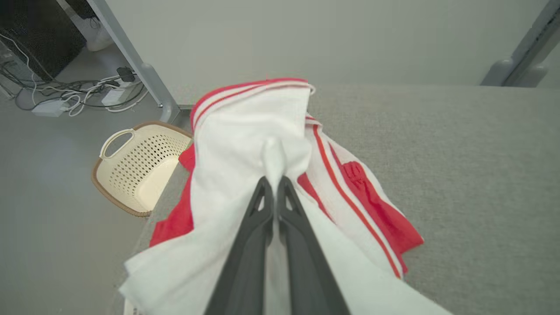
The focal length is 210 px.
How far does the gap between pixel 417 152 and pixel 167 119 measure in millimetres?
803

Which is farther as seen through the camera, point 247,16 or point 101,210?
point 101,210

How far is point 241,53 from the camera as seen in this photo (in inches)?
22.82

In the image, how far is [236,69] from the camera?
62.7cm

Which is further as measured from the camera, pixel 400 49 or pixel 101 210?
pixel 101 210

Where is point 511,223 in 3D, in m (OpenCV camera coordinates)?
(0.174, 0.043, 0.152)

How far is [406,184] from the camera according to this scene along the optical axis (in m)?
0.184

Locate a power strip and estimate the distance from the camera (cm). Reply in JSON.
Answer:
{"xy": [53, 105], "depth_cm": 111.9}

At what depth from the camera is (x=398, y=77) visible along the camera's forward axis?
0.543 m

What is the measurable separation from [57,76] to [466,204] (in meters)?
2.054

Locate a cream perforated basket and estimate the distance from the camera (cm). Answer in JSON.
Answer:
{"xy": [140, 166], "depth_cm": 66.5}

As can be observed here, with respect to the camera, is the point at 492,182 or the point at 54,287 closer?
the point at 492,182

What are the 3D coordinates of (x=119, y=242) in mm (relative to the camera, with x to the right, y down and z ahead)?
(-472, 221, 609)

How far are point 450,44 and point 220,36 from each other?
0.549 meters

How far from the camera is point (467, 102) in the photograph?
0.241 m

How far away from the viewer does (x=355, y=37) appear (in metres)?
0.489

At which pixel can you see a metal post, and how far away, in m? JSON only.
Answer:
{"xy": [140, 65], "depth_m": 0.680}

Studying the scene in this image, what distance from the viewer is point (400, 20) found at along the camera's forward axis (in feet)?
1.447

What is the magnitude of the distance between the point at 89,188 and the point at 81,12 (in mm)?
1471

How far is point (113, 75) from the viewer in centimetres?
118.8
